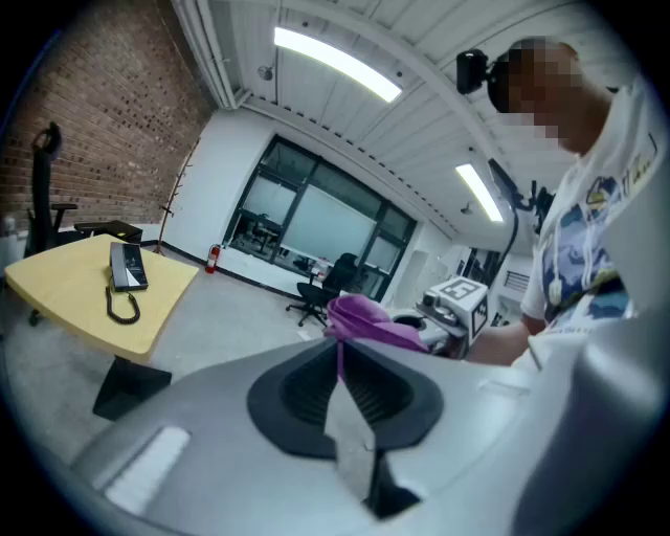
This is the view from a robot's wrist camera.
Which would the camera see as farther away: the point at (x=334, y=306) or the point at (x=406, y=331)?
point at (x=334, y=306)
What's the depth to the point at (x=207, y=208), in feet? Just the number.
6.6
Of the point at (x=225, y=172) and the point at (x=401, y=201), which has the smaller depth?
point at (x=225, y=172)
